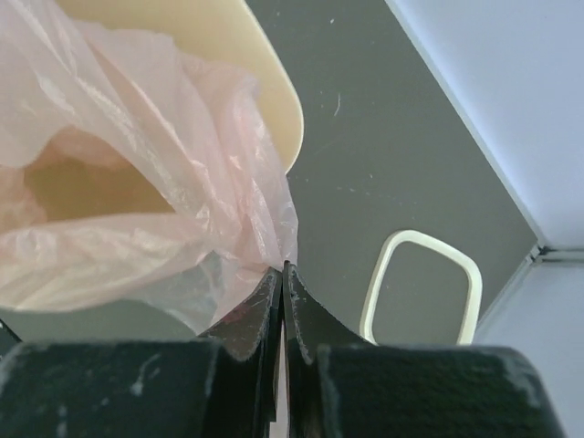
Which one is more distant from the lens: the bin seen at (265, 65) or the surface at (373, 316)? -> surface at (373, 316)
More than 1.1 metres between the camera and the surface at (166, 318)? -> no
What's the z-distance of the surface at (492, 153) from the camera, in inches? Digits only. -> 26.0
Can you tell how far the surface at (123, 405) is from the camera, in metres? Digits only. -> 0.030
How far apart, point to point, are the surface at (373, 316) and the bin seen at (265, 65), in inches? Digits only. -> 16.3
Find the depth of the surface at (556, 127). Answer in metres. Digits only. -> 0.561
